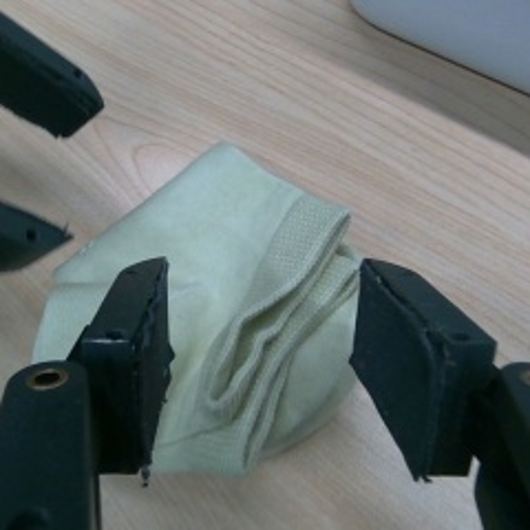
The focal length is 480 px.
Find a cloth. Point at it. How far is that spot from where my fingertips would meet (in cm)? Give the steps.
Where the fingertips would meet: pixel (260, 292), depth ≈ 11.2 cm
Cloth: pixel (248, 235), depth ≈ 14.6 cm
Ahead = object depth − fingertip depth = 14.6 − 11.2 = 3.4 cm
Right of the fingertips ≈ -0.1 cm
Down from the fingertips ≈ -1.5 cm
Straight-line distance = √(ahead² + right² + down²) = √(3.4² + (-0.1)² + (-1.5)²) = 3.7 cm
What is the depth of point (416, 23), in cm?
18.5
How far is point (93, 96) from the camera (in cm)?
15.0
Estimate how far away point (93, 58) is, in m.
0.224
